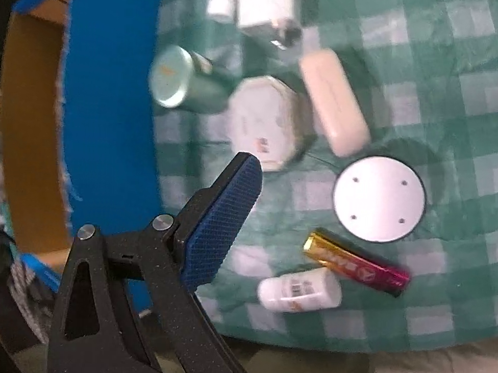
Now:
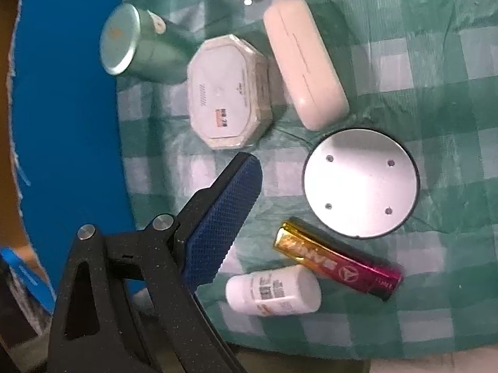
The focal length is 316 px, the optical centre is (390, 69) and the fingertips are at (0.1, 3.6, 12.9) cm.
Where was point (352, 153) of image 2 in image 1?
[373, 175]
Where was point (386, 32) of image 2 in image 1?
[400, 77]
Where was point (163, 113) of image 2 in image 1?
[201, 138]
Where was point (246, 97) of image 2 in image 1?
[284, 128]
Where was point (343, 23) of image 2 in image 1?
[364, 68]
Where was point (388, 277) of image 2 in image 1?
[399, 277]
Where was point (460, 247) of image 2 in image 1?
[458, 252]
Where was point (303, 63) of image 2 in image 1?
[334, 103]
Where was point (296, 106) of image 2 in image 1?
[327, 137]
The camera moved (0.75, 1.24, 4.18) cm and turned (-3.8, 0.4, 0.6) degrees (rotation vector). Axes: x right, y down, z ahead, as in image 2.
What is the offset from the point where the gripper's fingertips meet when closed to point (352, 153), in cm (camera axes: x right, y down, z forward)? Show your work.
Match in image 1: (373, 175)
Lens distortion: small
With the camera's turn undone = (373, 175) rotated by (3.8, -0.4, -0.6) degrees = (372, 152)
Disparity in x = 372 - 352 = 20 px
Pixels from centre = 372 - 390 = -18 px
Depth = (focal length × move right - pixels from centre × move ahead) / disparity = (316 × 0.75 - (-18) × 4.18) / 20 = (237 - (-75.24)) / 20 = 312.24 / 20 = 15.6 cm
Right of the camera ≈ -1.9 cm
Down from the camera ≈ 4.3 cm
From the fingertips = (right, down, depth) - fingertips = (-1.9, 4.3, 15.6) - (0.1, 3.6, 12.9) = (-2.0, 0.7, 2.7) cm
Would closing now pinch that exact spot? no
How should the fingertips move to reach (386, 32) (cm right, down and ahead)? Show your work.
Match in image 1: (400, 77)
Lens distortion: small
With the camera's turn undone = (400, 77) rotated by (3.8, -0.4, -0.6) degrees = (398, 56)
Disparity in y = 56 - 32 = 24 px
Pixels from centre = 56 - 69 = -13 px
Depth = (focal length × move down - pixels from centre × move ahead) / disparity = (316 × 1.24 - (-13) × 4.18) / 24 = (391.84 - (-54.34)) / 24 = 446.18 / 24 = 18.6 cm
Right of the camera = (x - centre x) × depth / focal length = (386 - 390) × 18.6 / 316 = -0.2 cm
Down from the camera = (y - centre y) × depth / focal length = (32 - 69) × 18.6 / 316 = -2.2 cm
From the fingertips = (right, down, depth) - fingertips = (-0.2, -2.2, 18.6) - (0.1, 3.6, 12.9) = (-0.3, -5.8, 5.7) cm
Would closing now pinch that exact spot? no
